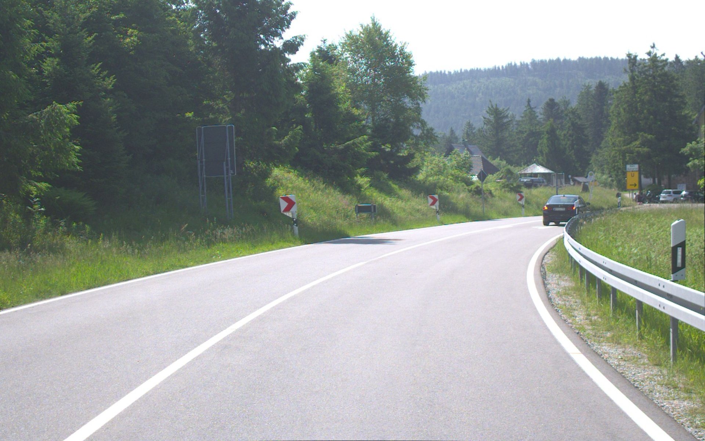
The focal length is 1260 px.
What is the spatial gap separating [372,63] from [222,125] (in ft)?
110

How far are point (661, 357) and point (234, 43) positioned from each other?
121ft

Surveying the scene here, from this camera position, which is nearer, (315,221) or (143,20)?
(143,20)

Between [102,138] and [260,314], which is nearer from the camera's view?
[260,314]

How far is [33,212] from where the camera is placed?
34.7 meters

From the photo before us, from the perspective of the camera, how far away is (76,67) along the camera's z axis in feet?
120

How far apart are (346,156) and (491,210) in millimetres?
20251

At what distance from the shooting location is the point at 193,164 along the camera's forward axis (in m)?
44.3

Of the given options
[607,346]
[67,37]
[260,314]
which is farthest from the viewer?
[67,37]

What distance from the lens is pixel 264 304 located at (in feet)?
56.3

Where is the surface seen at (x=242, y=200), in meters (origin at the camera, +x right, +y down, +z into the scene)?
(-3.75, -0.52, 43.88)

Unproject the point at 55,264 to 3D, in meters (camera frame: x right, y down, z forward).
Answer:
(-4.92, 0.81, 21.03)

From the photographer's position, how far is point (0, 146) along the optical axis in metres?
30.3

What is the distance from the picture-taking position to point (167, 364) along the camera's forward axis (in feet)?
37.1

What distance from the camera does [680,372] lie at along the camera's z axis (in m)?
10.8

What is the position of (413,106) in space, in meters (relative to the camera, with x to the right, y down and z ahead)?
(3.95, -6.73, 78.21)

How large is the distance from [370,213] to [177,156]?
12.4 metres

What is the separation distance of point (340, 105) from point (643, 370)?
51.8 metres

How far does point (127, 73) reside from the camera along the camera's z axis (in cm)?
4112

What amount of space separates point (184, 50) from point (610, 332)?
32437 millimetres

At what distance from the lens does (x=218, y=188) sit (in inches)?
1760

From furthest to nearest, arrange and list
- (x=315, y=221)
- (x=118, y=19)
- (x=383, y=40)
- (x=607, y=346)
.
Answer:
1. (x=383, y=40)
2. (x=315, y=221)
3. (x=118, y=19)
4. (x=607, y=346)

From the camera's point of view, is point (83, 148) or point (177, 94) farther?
point (177, 94)
